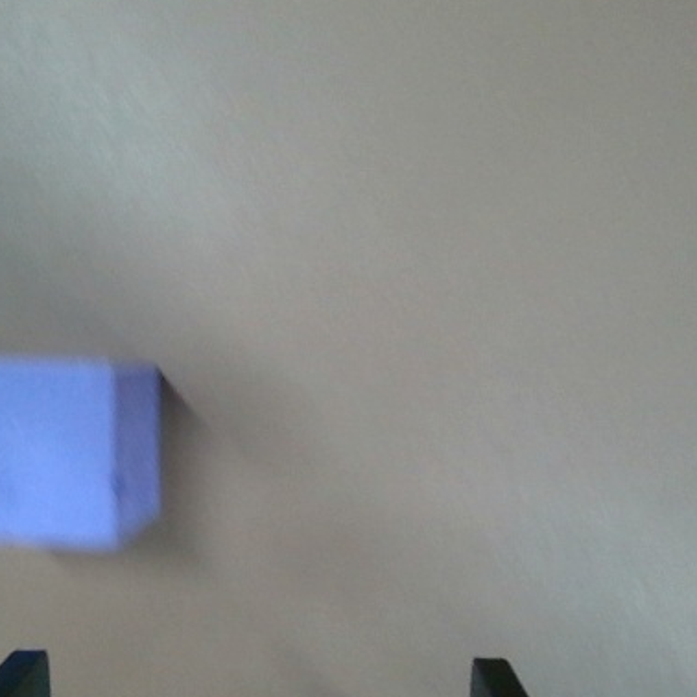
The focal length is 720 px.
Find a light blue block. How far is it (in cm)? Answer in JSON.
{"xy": [45, 443], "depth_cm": 22.7}
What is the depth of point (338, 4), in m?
0.27
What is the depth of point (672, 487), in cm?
28.2
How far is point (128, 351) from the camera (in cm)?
28.5
